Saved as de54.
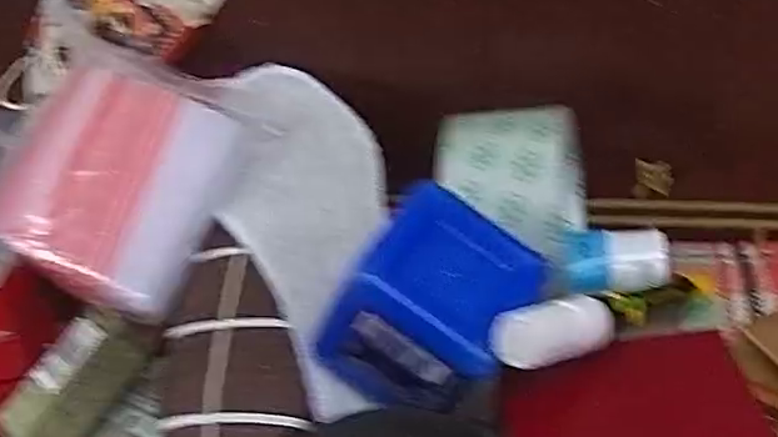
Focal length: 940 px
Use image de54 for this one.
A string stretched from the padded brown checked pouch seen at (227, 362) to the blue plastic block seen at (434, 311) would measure 8.6 cm.
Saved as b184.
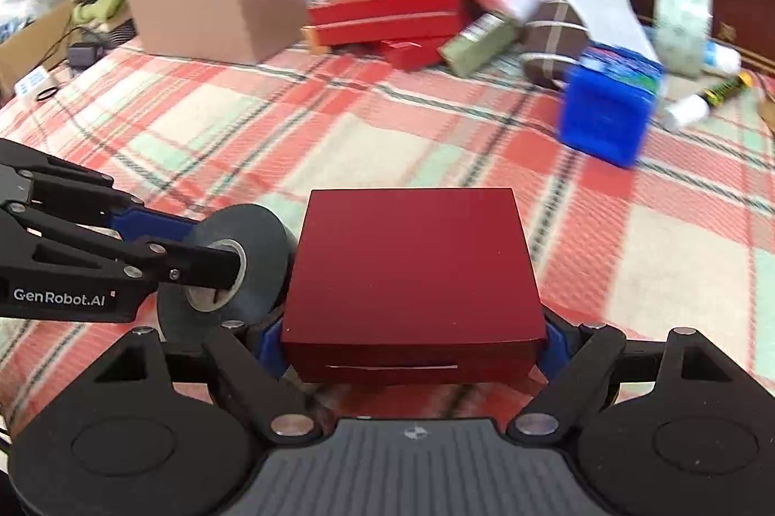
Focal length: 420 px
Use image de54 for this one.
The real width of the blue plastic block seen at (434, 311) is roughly 5.0 cm.
